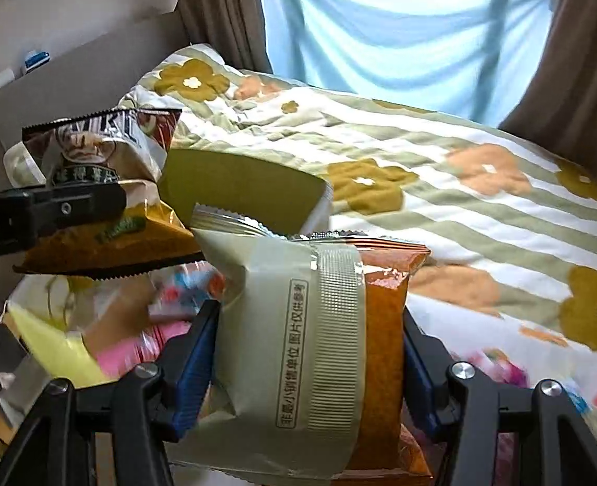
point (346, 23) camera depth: 115.8 cm.
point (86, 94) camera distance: 99.3 cm.
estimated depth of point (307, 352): 9.5 cm.
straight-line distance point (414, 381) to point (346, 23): 147.5 cm.
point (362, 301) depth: 10.2 cm.
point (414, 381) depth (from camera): 8.5 cm.
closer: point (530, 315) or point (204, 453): Point (204, 453).
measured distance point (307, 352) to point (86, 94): 139.1 cm.
